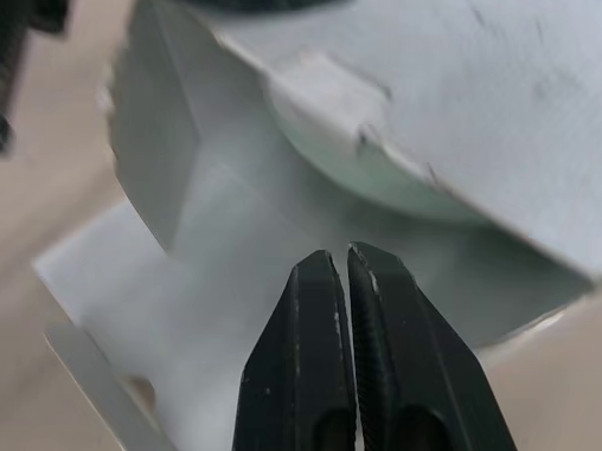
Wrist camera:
Q1. Checking: how far is pixel (353, 84) from my camera right now in cm? Roughly is fine. Write numbers in words.
A1. Eleven centimetres.

Q2. Camera distance of pixel (56, 266) in cm? Roughly is fine. Write numbers in words.
A2. Twenty centimetres.

Q3. closest to cam between pixel (513, 116) and pixel (148, 380)?
A3. Pixel (513, 116).

Q4. Which would the camera see as farther away: pixel (192, 103) or pixel (164, 44)?
A4. Pixel (192, 103).

Q5. Measure the straight-line distance from pixel (353, 84) to pixel (513, 116). (in cm) Roughly is fine. Write numbers in words.
A5. Four centimetres.

Q6. Work out how far pixel (315, 76) is from the camera's viewpoint. (in cm) Roughly is fine. Write numbers in words.
A6. Twelve centimetres.

